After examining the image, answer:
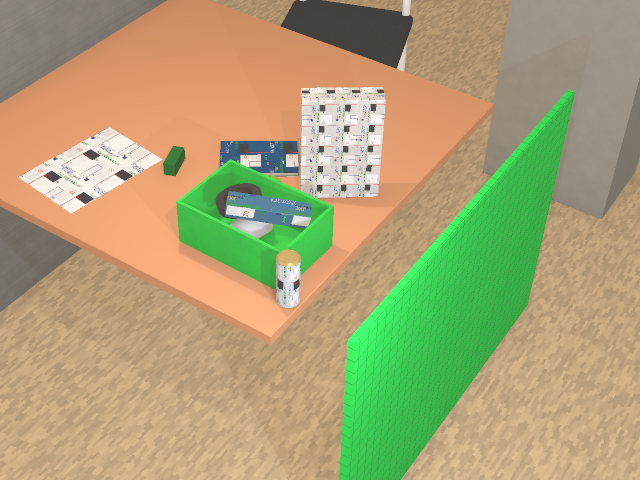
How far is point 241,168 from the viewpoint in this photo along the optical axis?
249.7 centimetres

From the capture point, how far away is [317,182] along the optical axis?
2570mm

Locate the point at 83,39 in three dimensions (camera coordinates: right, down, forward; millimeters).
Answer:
(-691, -586, 3062)

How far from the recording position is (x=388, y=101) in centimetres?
293.2

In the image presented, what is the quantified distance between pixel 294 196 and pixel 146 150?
1.658ft

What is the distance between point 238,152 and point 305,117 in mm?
334

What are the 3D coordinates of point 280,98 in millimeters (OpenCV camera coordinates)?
(-110, -396, 2929)

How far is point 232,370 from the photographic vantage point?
3070mm

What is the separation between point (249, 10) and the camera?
465.5 centimetres

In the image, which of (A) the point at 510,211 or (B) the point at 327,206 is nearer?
(B) the point at 327,206

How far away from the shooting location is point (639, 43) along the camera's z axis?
318.4 cm

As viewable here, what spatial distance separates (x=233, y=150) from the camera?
2.72m

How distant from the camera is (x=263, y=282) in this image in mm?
2364

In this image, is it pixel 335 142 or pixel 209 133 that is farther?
pixel 209 133

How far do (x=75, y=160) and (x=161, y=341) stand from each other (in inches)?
27.61

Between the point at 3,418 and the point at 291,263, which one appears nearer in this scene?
the point at 291,263

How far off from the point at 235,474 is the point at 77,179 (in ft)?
2.90
